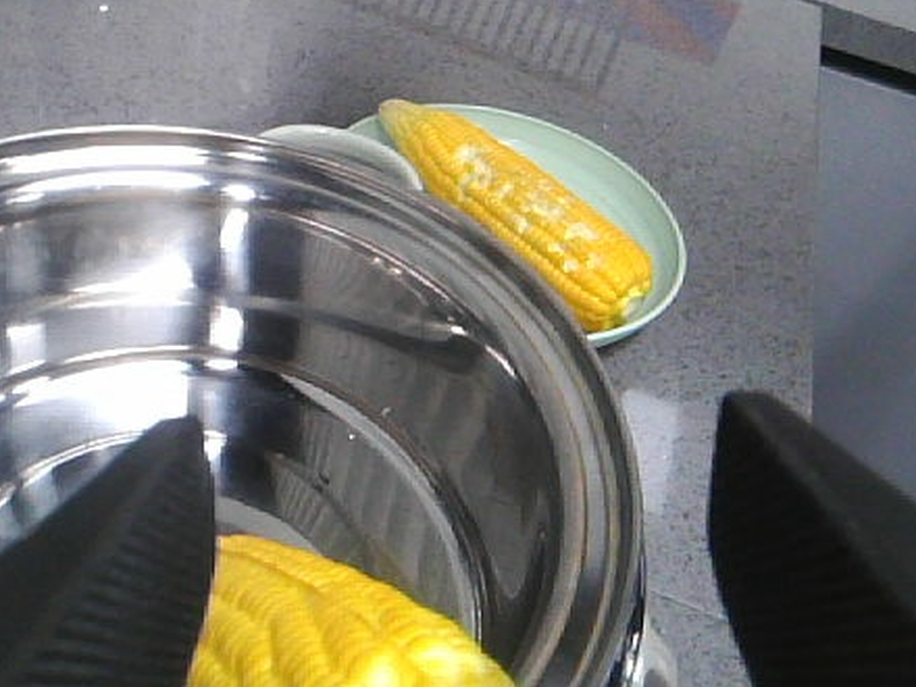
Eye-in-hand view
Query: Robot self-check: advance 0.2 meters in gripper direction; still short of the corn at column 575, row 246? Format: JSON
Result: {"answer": true}
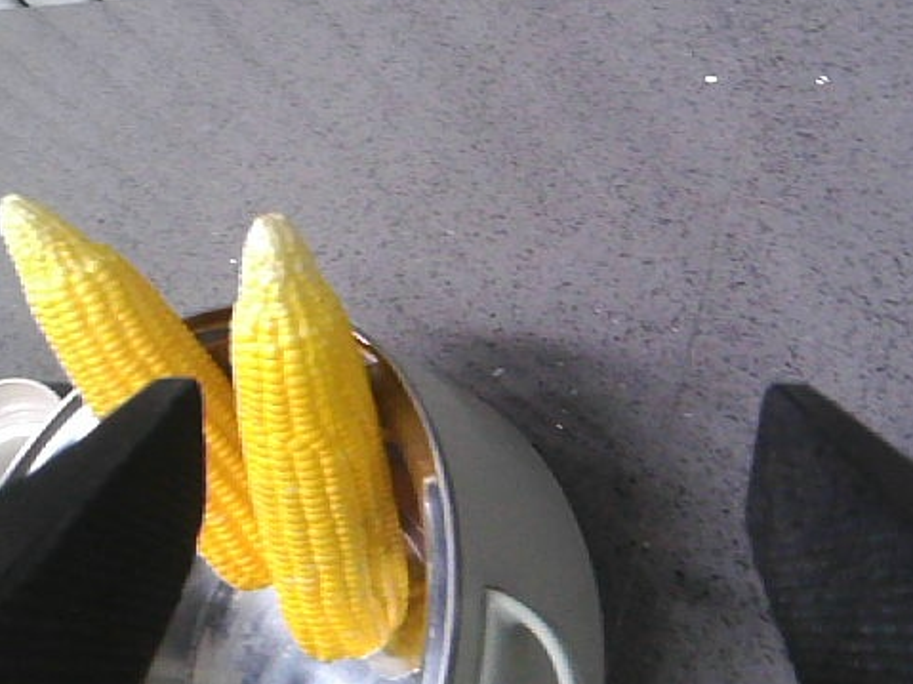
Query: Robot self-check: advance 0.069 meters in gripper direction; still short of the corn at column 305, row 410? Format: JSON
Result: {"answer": true}
